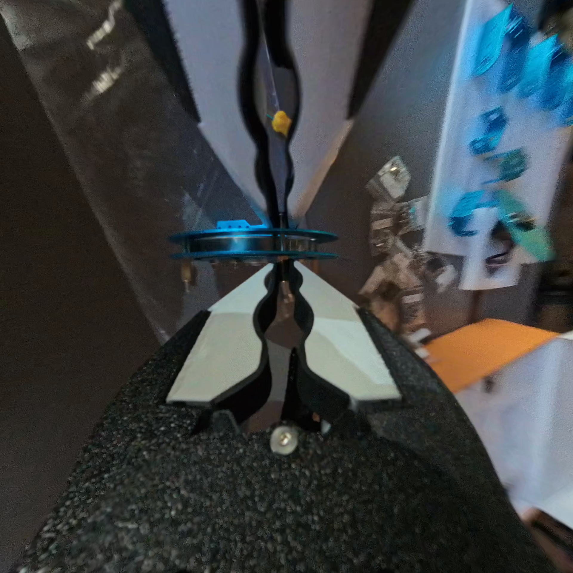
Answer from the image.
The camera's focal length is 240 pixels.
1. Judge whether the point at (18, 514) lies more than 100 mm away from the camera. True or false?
True.
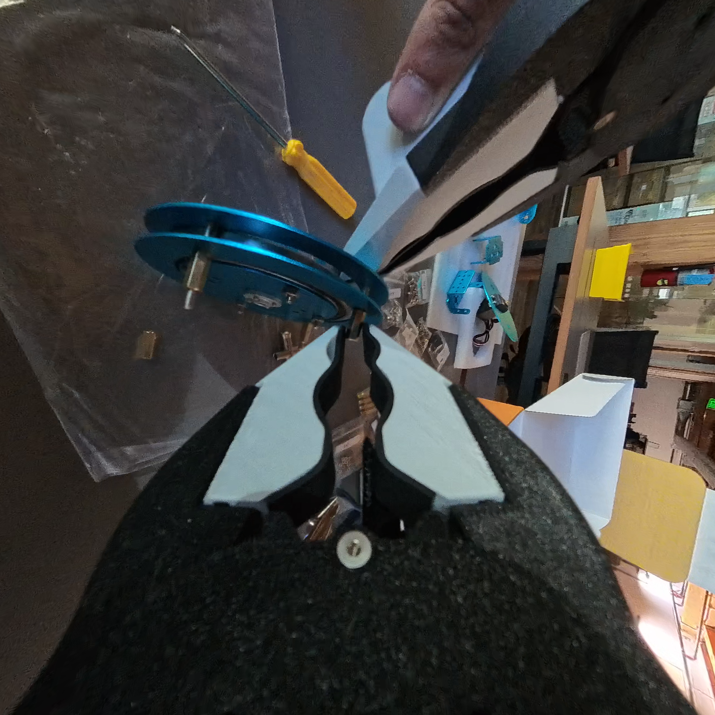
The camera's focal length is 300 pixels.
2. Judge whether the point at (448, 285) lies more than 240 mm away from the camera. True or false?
True.
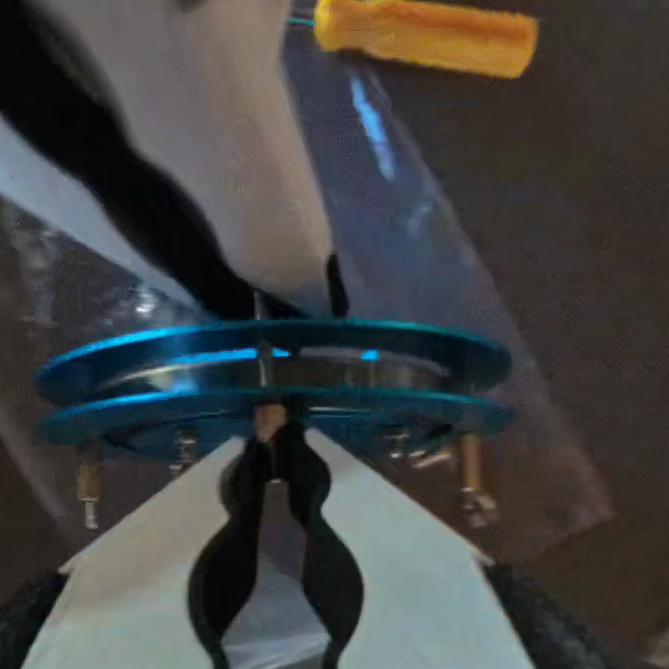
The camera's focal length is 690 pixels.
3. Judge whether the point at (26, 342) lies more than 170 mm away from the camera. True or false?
True.
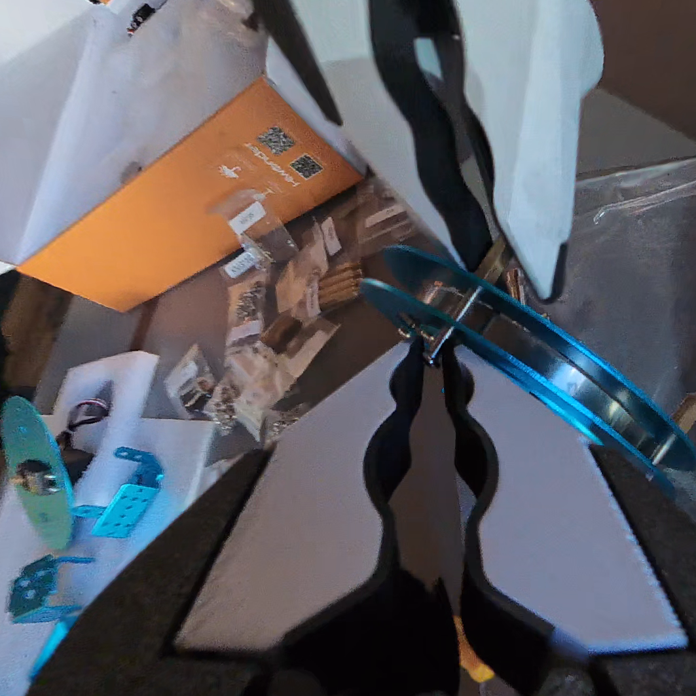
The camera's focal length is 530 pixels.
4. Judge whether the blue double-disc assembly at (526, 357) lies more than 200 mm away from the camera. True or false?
False.
